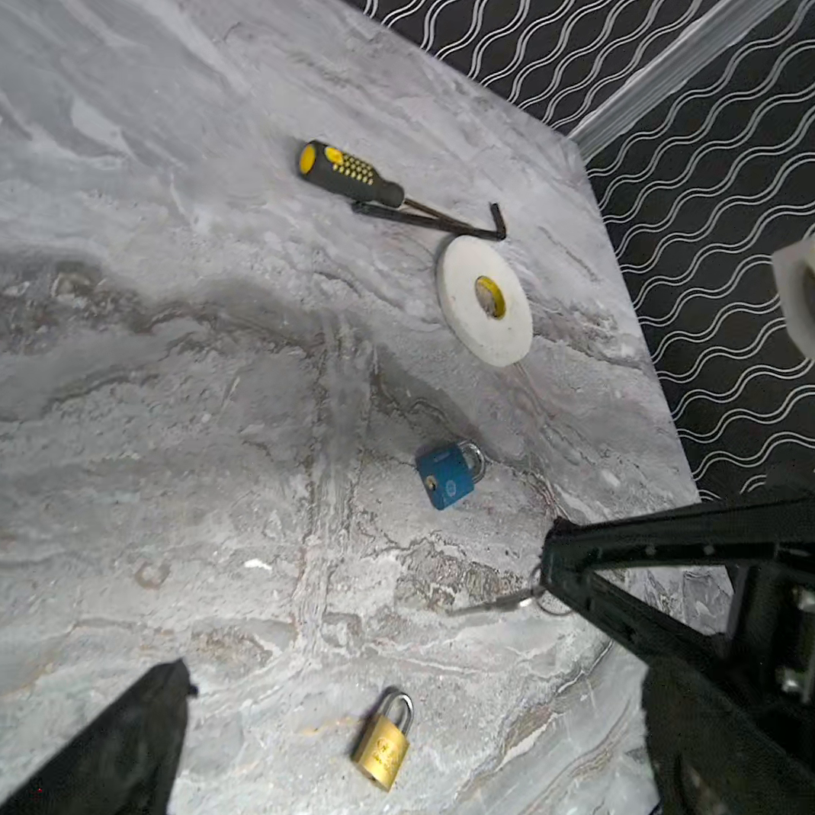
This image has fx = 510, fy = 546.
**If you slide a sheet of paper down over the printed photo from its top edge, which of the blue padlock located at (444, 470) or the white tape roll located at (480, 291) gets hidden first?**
the white tape roll

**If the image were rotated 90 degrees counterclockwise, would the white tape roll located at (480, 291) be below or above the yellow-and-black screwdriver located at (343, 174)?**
above

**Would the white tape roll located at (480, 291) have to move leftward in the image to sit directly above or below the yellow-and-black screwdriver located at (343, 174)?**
yes

